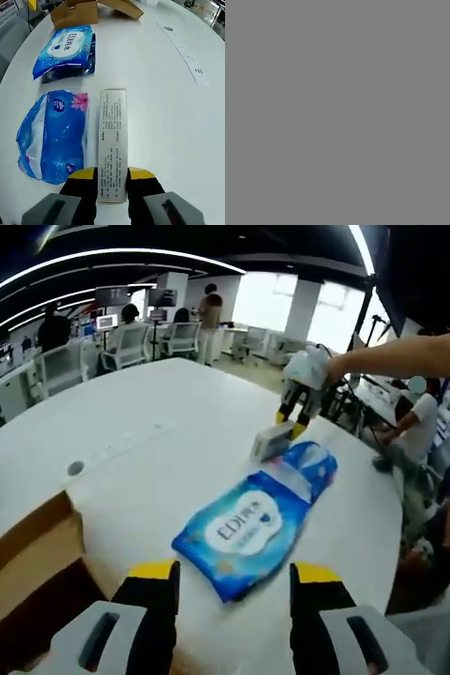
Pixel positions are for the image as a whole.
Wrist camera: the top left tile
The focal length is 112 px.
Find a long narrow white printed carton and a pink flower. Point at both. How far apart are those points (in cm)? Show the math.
Long narrow white printed carton: pixel (112, 144), depth ≈ 9.8 cm
Pink flower: pixel (80, 102), depth ≈ 14.6 cm
Difference in the image plane ≈ 6.2 cm
Depth difference = 14.6 - 9.8 = 4.8 cm
Distance = √(difference in the image plane² + depth difference²) = √(6.2² + 4.8²) = 7.8 cm
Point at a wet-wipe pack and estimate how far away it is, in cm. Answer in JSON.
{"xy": [66, 48], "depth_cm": 17.4}
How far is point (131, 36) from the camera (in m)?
0.24
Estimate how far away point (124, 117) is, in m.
0.11
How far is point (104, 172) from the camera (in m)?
0.09
